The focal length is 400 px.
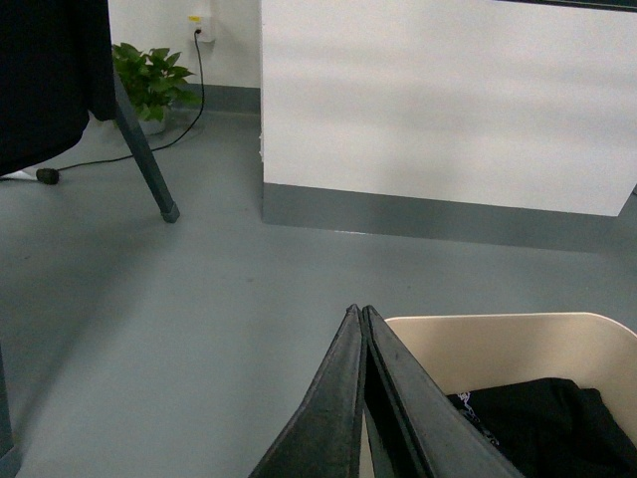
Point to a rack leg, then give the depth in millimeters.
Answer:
(145, 159), 843 millimeters

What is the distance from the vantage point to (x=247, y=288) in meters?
0.880

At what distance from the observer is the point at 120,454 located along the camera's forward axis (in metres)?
0.580

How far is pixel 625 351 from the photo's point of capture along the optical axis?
20.41 inches

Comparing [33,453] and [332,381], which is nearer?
[332,381]

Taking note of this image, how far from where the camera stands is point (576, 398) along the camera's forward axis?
21.74 inches

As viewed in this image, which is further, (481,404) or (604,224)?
(604,224)

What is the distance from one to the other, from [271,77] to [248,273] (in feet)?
1.416

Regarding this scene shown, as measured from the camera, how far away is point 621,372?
527 millimetres

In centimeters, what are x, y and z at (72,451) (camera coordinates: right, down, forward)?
(-36.1, 30.4, 57.8)

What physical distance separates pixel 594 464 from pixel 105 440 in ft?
2.243

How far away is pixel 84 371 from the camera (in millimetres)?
687

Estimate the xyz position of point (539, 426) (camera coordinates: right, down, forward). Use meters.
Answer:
(0.314, 0.257, 0.557)

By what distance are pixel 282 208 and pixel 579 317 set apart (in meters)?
0.700

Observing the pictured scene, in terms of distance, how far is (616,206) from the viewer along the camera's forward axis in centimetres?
100.6

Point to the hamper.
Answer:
(497, 345)

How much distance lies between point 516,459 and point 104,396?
64.0 centimetres

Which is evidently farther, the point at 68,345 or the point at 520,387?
the point at 68,345

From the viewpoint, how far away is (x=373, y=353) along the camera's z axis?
3.14 inches
